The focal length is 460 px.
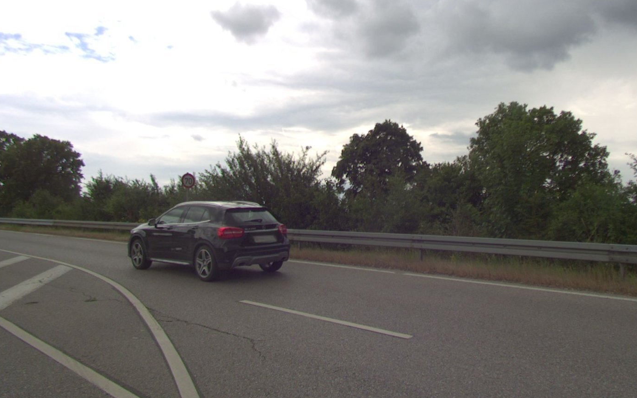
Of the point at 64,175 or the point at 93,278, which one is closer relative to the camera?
the point at 93,278

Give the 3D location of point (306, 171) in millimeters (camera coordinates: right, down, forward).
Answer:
(-460, -1078, 18710)

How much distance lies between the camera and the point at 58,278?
9.51 metres

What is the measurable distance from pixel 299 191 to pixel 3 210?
43090 mm

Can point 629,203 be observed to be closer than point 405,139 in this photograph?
Yes

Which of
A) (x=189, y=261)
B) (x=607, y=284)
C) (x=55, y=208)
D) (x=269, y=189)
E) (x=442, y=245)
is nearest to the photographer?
(x=607, y=284)

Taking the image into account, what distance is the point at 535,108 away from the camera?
33.3 m

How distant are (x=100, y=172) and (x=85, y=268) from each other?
18555 millimetres

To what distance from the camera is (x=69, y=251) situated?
15450mm

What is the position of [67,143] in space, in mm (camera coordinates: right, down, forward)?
(-26378, -5654, 49438)

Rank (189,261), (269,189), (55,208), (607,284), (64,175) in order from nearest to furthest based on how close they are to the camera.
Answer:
1. (607,284)
2. (189,261)
3. (269,189)
4. (55,208)
5. (64,175)

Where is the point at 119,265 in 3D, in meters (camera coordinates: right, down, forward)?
(-4.94, 1.59, 11.64)

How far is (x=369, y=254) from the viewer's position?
37.0 feet

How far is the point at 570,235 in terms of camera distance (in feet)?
31.8

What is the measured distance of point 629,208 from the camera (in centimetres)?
934

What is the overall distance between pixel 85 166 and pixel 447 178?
37325mm

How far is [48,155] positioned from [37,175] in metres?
2.17

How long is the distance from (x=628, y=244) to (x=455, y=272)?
298 cm

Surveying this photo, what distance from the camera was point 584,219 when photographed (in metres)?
9.58

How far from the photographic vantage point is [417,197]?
13.6m

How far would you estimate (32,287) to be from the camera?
8341mm

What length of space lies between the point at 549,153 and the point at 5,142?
56525mm

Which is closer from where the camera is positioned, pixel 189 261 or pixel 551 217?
pixel 189 261
